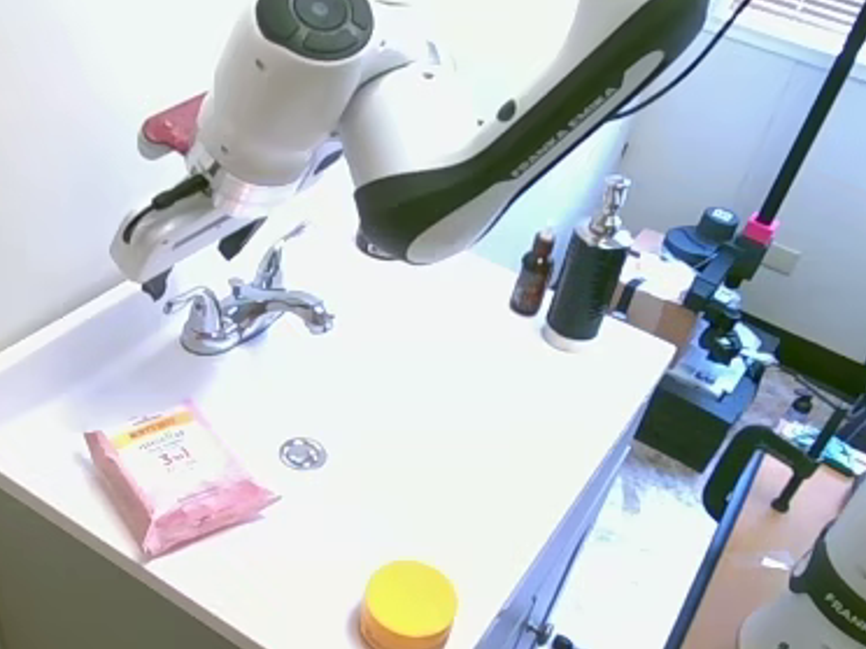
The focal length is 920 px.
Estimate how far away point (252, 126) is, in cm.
60.1
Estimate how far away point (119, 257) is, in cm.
70.8
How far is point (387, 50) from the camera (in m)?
0.587
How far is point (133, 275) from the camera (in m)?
0.709
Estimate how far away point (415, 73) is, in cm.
61.8
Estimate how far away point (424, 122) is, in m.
0.609
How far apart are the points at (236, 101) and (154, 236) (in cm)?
12.5
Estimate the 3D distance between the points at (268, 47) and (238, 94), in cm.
4.5
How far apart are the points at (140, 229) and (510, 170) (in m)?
0.267
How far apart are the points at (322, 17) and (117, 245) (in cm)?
24.3
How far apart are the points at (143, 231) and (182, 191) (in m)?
0.041
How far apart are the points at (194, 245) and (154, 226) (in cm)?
6.3
